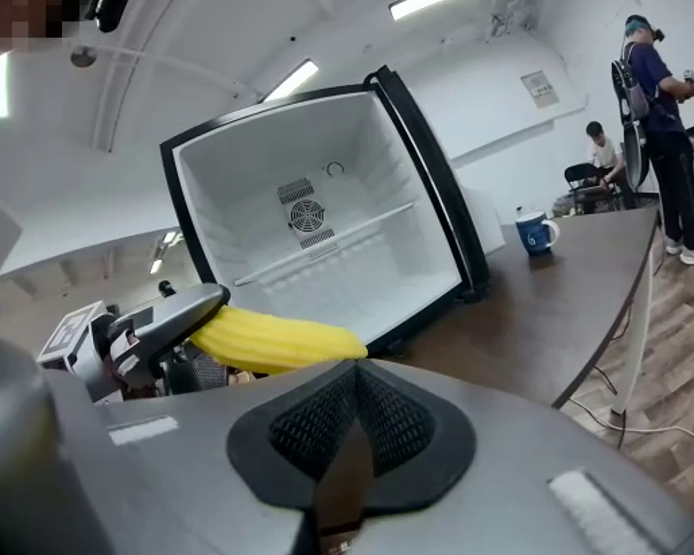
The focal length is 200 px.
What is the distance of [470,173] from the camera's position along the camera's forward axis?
96.01 inches

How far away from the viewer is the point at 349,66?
1965 mm

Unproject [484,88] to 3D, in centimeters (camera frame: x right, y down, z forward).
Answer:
(196.6, -267.5, 182.0)

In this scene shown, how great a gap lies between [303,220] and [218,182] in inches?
8.50

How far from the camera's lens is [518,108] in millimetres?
1740

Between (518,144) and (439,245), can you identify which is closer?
(439,245)

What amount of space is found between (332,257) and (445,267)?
271 millimetres

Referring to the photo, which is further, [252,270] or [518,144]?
[518,144]

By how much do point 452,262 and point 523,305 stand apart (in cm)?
14.8

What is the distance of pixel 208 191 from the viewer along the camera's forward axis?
32.5cm

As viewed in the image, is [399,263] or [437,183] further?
[399,263]

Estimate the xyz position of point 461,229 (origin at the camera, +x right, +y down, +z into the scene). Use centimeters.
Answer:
(20.4, -8.3, 32.4)

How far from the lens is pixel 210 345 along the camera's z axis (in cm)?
13.6

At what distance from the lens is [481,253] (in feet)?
1.054

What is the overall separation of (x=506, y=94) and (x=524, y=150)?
869 millimetres

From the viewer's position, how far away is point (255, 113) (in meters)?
0.256

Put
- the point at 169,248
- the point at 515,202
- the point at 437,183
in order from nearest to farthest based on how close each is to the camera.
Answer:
the point at 437,183 → the point at 515,202 → the point at 169,248

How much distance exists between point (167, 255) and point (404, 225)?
3861mm

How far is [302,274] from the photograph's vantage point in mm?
496

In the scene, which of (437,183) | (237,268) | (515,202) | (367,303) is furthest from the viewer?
(515,202)

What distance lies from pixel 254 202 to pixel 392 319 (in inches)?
16.36

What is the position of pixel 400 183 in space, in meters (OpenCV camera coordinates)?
(0.109, -0.189, 0.377)

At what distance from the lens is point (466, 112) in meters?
2.085
